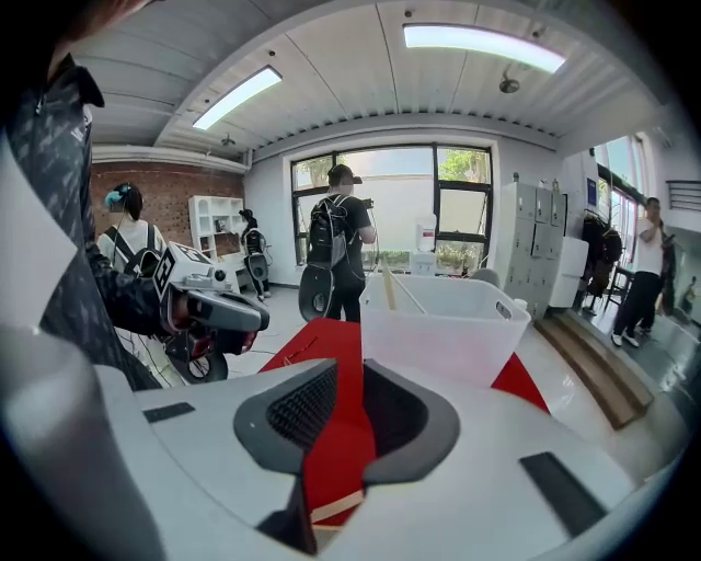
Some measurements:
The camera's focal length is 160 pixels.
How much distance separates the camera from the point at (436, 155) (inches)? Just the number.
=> 85.7
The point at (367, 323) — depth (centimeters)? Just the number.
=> 32.9
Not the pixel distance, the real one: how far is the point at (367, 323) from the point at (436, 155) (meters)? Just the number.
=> 3.140
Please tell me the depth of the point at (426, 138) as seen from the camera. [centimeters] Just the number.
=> 203.2
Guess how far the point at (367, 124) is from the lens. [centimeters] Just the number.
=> 202.2
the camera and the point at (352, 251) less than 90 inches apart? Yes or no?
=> Yes.
